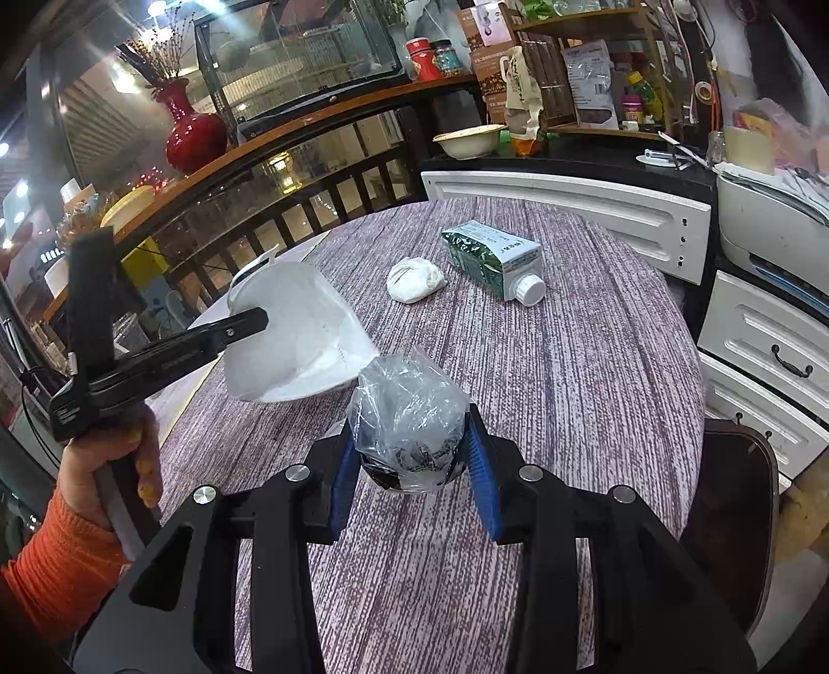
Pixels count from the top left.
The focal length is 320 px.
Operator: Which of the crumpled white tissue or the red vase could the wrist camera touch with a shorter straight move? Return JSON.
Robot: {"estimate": "the crumpled white tissue"}
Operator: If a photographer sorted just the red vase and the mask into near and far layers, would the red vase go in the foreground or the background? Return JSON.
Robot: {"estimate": "the background"}
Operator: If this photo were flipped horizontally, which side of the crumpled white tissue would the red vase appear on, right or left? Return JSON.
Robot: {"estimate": "right"}
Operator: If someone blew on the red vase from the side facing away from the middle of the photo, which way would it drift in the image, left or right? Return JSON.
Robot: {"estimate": "right"}
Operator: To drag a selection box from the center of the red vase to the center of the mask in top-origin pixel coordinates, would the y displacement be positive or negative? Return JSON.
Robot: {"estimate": "positive"}
